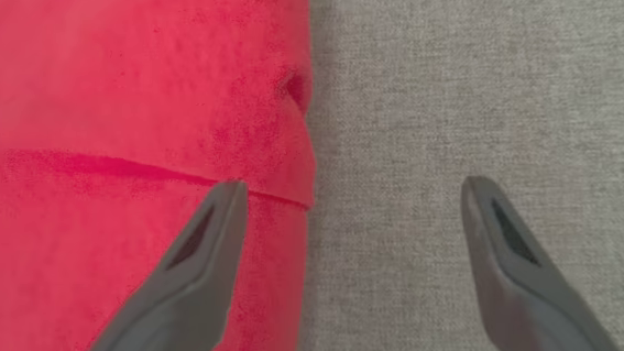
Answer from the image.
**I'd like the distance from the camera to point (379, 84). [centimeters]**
around 15.7 cm

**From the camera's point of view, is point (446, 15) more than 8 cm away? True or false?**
true

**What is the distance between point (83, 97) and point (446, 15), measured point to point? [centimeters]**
around 9.9 cm

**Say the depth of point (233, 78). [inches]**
around 5.0 in

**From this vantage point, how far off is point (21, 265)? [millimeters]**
around 133 mm

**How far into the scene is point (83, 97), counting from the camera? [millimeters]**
around 134 mm

